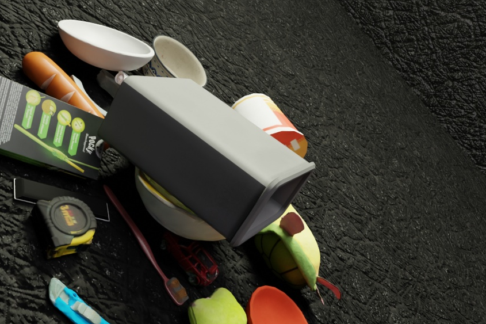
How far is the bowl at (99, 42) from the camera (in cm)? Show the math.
Endpoints: (58, 26), (152, 57)
Physical span ≈ 15.4 cm
Apparent span = √((152 - 58)² + (57 - 26)²) = 99 px
Focal length ≈ 530 px
Distance = focal length · physical span / apparent span = 530 · 15.4 / 99 = 82.4 cm
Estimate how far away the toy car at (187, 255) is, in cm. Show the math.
Endpoints: (166, 231), (208, 285)
Physical span ≈ 9.1 cm
Apparent span = √((208 - 166)² + (285 - 231)²) = 68 px
Distance = focal length · physical span / apparent span = 530 · 9.1 / 68 = 70.9 cm
